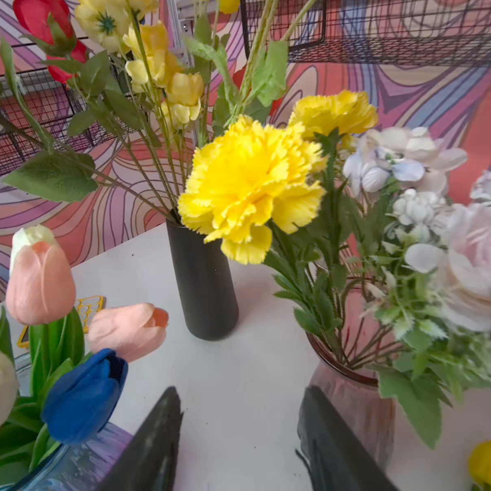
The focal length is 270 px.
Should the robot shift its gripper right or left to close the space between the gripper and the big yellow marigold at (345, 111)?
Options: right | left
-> right
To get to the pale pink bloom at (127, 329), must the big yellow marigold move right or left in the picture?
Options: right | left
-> left
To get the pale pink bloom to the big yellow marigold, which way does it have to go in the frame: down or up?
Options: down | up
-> up
